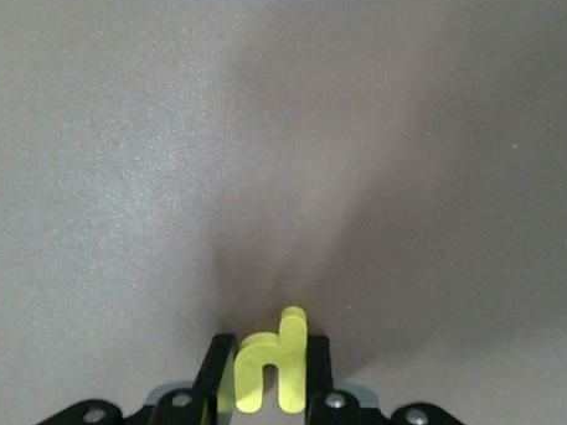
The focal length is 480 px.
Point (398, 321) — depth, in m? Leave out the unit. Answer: 0.155
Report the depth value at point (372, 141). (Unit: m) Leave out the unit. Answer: 0.142
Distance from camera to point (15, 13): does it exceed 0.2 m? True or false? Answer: false
